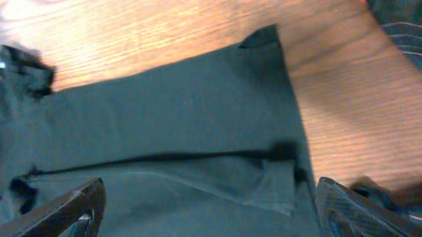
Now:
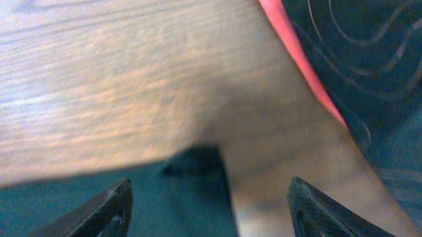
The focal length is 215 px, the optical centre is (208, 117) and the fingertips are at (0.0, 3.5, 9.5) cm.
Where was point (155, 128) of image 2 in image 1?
[232, 24]
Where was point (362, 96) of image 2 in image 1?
out of view
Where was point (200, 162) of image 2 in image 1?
[264, 39]
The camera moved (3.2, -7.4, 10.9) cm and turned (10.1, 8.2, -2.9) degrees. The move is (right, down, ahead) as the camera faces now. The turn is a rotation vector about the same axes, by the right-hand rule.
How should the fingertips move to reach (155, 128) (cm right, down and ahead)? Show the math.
Match in image 1: (232, 24)
Lens distortion: small
With the camera's turn undone = (232, 24) rotated by (-10.1, -8.2, 2.9) degrees = (204, 67)
Disparity in y = 67 - 128 = -61 px
Pixels from centre = 67 - 117 = -50 px
Depth = (focal length · move down - pixels from centre · move ahead) / disparity = (215 · (-7.4) - (-50) · 10.9) / (-61) = (-1591 - (-545)) / (-61) = -1046 / (-61) = 17.1 cm
Right of the camera = (x - centre x) · depth / focal length = (155 - 208) · 17.1 / 215 = -4.2 cm
Down from the camera = (y - centre y) · depth / focal length = (128 - 117) · 17.1 / 215 = 0.9 cm
From the fingertips = (right, down, depth) - fingertips = (-4.2, 0.9, 17.1) - (0.0, 3.5, 9.5) = (-4.2, -2.6, 7.6) cm
Between the fingers? no
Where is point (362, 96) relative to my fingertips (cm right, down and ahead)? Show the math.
Match in image 1: out of view, so can't triangulate
Estimated depth ≈ 13.8 cm
Right of the camera = (x - centre x) · depth / focal length = (362 - 208) · 13.8 / 215 = 9.9 cm
Down from the camera = (y - centre y) · depth / focal length = (96 - 117) · 13.8 / 215 = -1.3 cm
From the fingertips = (right, down, depth) - fingertips = (9.9, -1.3, 13.8) - (0.0, 3.5, 9.5) = (9.9, -4.8, 4.3) cm
Between the fingers? no
